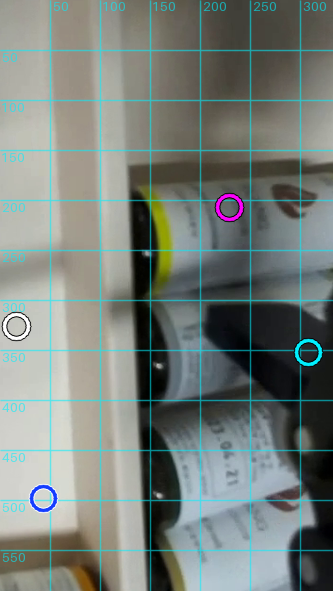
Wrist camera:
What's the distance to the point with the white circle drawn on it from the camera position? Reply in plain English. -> Around 0.152 m.
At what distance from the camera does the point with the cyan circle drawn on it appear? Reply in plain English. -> About 0.110 m.
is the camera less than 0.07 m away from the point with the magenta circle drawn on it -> no
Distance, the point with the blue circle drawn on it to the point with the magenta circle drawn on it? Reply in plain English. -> Approximately 0.079 m.
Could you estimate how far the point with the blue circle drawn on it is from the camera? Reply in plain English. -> Close to 0.161 m.
